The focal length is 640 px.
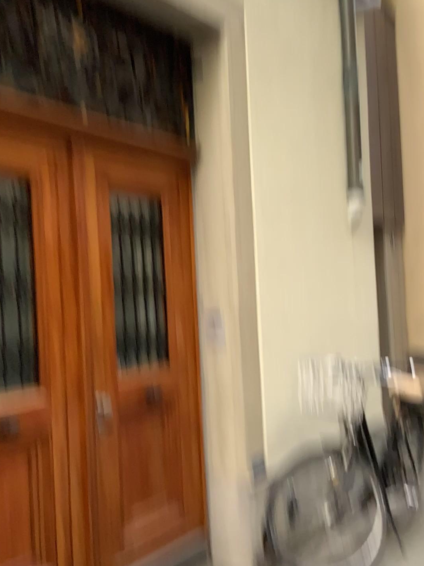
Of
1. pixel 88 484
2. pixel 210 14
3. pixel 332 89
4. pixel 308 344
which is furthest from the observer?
pixel 332 89

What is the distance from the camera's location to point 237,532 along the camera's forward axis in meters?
3.33

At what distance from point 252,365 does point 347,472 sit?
101 centimetres

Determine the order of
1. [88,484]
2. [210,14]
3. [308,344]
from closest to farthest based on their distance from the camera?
1. [88,484]
2. [210,14]
3. [308,344]

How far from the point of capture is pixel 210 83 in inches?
130

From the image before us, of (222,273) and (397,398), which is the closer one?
(222,273)

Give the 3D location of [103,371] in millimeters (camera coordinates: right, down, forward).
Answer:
(-479, 392, 2809)

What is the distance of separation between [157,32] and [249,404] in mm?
2015

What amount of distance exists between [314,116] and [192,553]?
2707mm

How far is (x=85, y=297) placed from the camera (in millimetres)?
2762

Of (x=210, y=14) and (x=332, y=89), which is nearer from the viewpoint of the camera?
(x=210, y=14)

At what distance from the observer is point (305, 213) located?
12.9 feet

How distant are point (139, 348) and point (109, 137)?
3.35 feet

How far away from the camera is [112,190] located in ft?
9.68

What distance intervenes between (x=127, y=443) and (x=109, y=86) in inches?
65.5

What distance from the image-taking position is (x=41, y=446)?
260 centimetres

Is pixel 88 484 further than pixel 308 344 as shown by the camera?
No

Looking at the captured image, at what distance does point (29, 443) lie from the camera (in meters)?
2.55

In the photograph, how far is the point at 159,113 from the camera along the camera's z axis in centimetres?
322

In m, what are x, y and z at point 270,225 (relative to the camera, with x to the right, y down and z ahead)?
(0.32, -0.32, 3.53)

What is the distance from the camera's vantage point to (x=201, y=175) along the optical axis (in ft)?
10.8

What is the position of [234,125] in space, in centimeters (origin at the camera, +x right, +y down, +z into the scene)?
(12, -82, 332)

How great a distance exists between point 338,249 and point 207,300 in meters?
1.38
